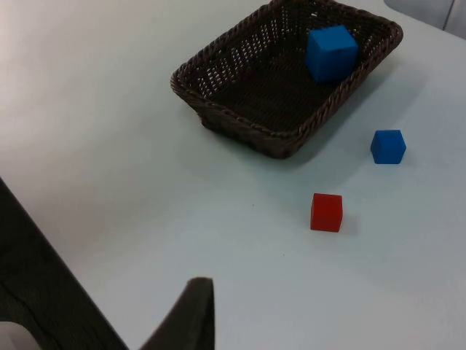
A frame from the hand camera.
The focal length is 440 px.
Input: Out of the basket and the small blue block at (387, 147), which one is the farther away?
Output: the basket
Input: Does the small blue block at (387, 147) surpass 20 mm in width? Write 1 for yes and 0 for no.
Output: 1
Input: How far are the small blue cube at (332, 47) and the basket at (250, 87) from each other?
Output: 119 mm
